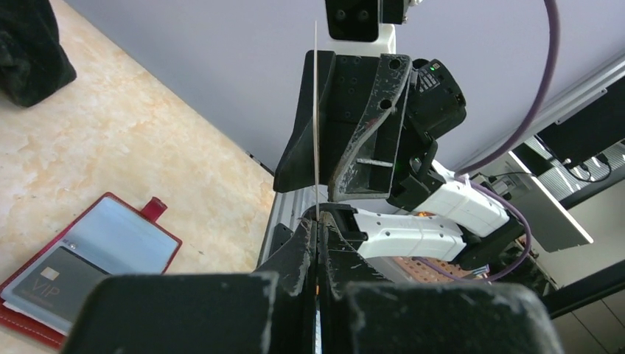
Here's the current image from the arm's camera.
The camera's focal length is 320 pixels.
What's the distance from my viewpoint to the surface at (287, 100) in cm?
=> 68 cm.
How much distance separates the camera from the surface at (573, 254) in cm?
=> 371 cm.
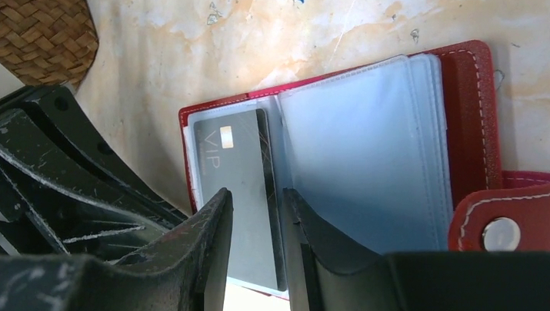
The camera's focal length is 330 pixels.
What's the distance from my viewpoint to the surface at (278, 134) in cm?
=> 15 cm.
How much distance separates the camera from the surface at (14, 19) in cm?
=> 22 cm.
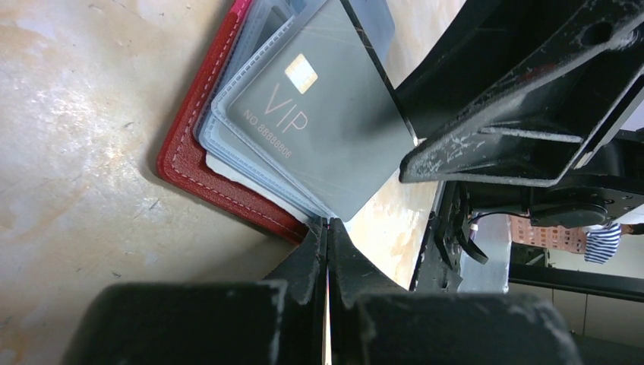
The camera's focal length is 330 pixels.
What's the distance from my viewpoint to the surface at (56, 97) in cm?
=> 7 cm.
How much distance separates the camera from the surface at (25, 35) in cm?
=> 7 cm.
